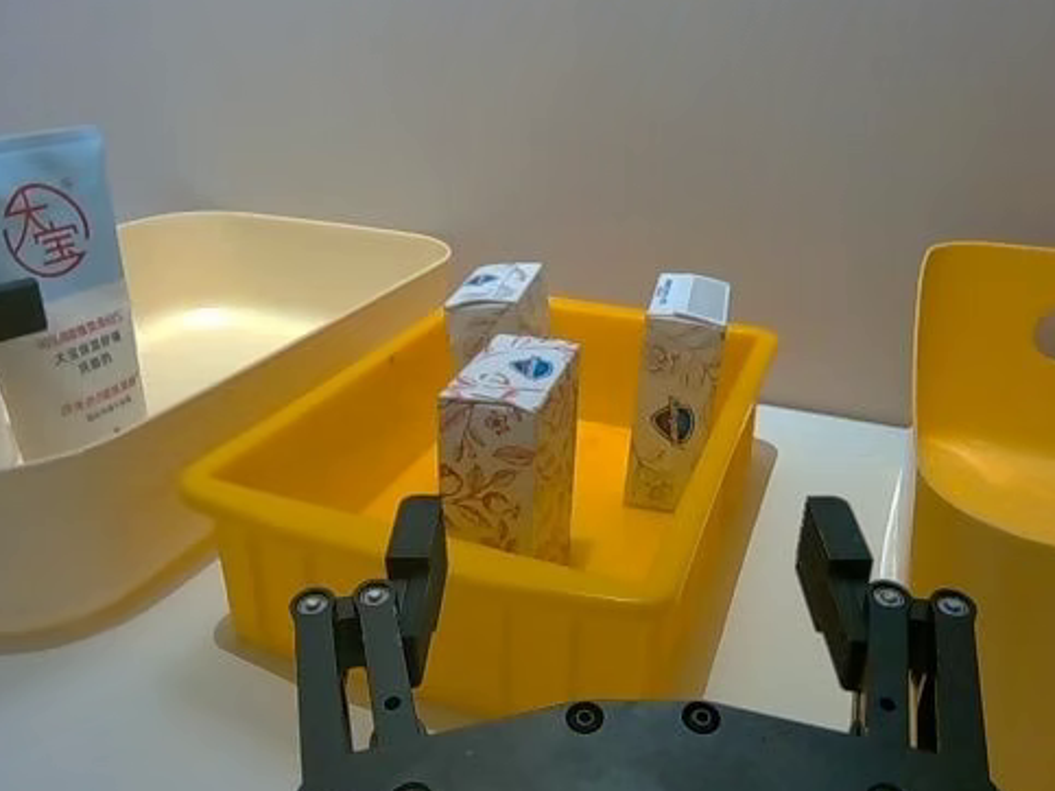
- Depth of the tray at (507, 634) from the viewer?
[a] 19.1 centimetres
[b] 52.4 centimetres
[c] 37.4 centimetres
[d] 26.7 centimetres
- d
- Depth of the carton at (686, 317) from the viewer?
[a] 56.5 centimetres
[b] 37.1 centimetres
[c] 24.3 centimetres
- b
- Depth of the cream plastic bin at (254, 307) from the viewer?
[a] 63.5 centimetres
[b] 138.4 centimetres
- a
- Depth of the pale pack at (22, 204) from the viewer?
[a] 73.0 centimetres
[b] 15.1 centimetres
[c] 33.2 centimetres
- c
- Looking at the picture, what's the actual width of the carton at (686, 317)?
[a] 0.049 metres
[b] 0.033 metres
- b
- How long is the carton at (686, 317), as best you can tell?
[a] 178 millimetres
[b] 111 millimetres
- b
